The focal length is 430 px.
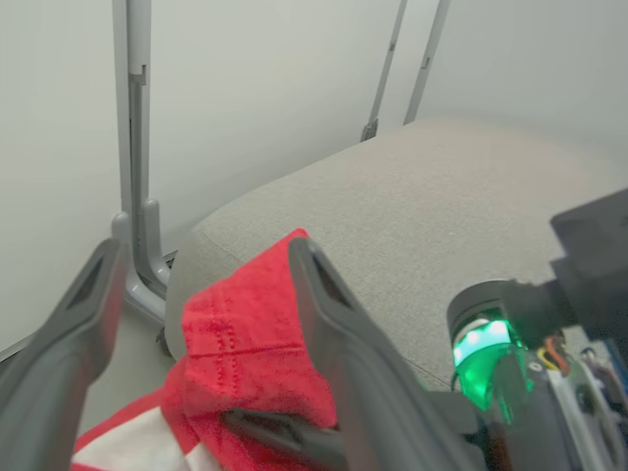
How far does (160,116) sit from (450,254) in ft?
1.72

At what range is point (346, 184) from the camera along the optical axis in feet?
2.29

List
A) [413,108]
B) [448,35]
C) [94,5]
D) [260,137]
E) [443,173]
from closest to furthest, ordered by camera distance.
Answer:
1. [94,5]
2. [443,173]
3. [260,137]
4. [448,35]
5. [413,108]

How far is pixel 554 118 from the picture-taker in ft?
4.29

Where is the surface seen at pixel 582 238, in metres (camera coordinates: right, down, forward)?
(0.058, 0.001, 0.105)

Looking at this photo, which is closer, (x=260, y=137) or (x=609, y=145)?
(x=260, y=137)

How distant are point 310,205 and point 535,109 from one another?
3.243 ft

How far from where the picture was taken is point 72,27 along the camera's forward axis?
1.684 feet

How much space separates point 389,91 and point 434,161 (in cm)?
83.1

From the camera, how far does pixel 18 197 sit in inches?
21.12

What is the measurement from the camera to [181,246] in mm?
593

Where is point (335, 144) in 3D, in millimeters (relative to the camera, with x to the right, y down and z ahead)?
(65, -299, 1425)

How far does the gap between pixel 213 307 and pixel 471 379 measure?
0.329 ft

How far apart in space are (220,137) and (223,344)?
814 mm

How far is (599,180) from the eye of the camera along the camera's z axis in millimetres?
903

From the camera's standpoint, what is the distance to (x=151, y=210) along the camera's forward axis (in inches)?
31.38

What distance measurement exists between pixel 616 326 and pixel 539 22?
1400mm

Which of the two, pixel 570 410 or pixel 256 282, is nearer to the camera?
pixel 570 410

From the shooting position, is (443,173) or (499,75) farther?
(499,75)

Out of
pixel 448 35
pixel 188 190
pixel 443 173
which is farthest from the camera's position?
pixel 448 35

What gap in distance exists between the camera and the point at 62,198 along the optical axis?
60.4cm

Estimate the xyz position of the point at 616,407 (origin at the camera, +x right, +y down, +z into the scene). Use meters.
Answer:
(0.078, 0.045, 0.128)

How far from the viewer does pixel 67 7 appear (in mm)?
497
